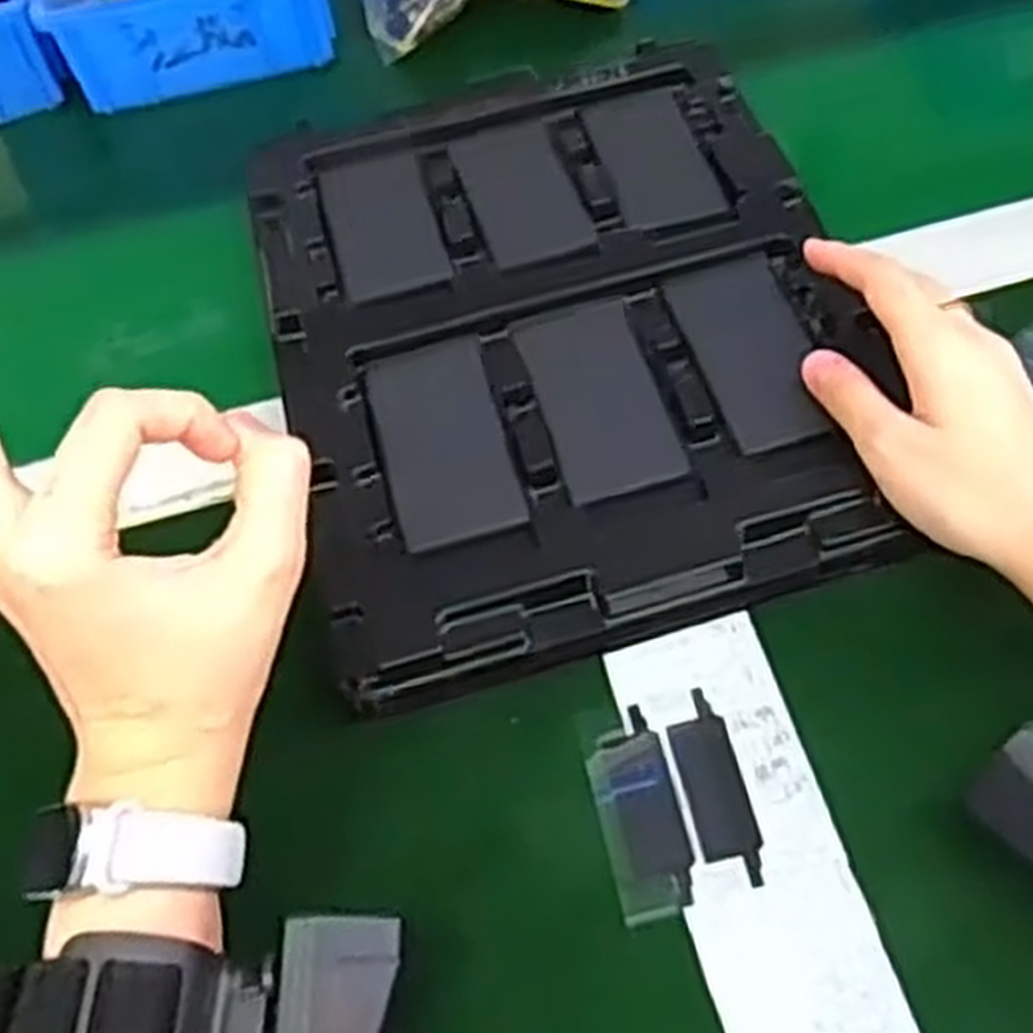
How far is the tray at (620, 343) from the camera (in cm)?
49.7
